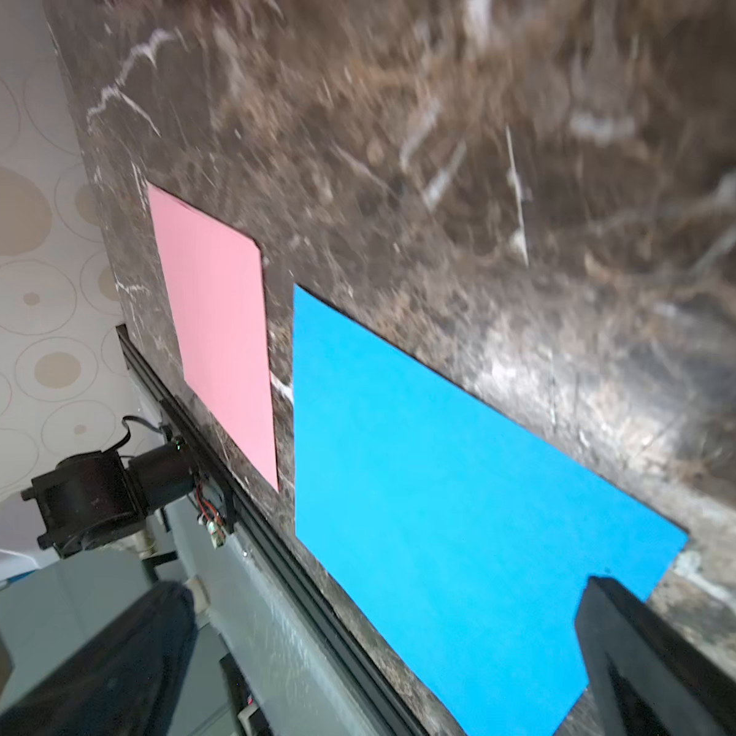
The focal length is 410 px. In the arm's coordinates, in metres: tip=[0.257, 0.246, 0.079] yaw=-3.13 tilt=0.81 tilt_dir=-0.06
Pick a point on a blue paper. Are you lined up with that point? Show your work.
Blue paper: at (456, 522)
Where the gripper would land if lowered vertically: (537, 468)
Gap right in the picture ~ -0.032 m
Gap up in the picture ~ -0.045 m
Picture right, in the arm's axes = (cos(yaw), sin(yaw)) = (cos(-3.13), sin(-3.13)) = (-1.000, -0.012)
Picture up, in the arm's axes = (-sin(yaw), cos(yaw)) = (0.012, -1.000)
Move = gap right * picture right + gap up * picture up = -0.032 * (-1.000, -0.012) + (-0.045) * (0.012, -1.000) = (0.031, 0.045) m
New position = tip + move = (0.257, 0.246) + (0.031, 0.045) = (0.288, 0.291) m
Distance to move = sqrt(0.031**2 + 0.045**2) = 0.055 m
Lined up (within 0.02 m)? 0.055 >= 0.02, so no
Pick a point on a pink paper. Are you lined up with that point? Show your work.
Pink paper: at (210, 259)
Where the gripper would land if lowered vertically: (537, 468)
Gap right in the picture ~ -0.256 m
Gap up in the picture ~ 0.031 m
Picture right, in the arm's axes = (cos(yaw), sin(yaw)) = (cos(-3.13), sin(-3.13)) = (-1.000, -0.012)
Picture up, in the arm's axes = (-sin(yaw), cos(yaw)) = (0.012, -1.000)
Move = gap right * picture right + gap up * picture up = -0.256 * (-1.000, -0.012) + 0.031 * (0.012, -1.000) = (0.256, -0.028) m
New position = tip + move = (0.257, 0.246) + (0.256, -0.028) = (0.513, 0.218) m
Distance to move = sqrt(0.256**2 + (-0.028)**2) = 0.258 m
Lined up (within 0.02 m)? 0.258 >= 0.02, so no
